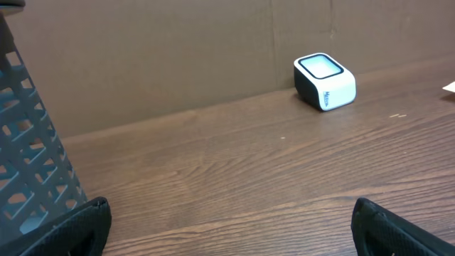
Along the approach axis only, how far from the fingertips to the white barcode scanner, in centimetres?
38.9 centimetres.
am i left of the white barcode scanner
Yes.
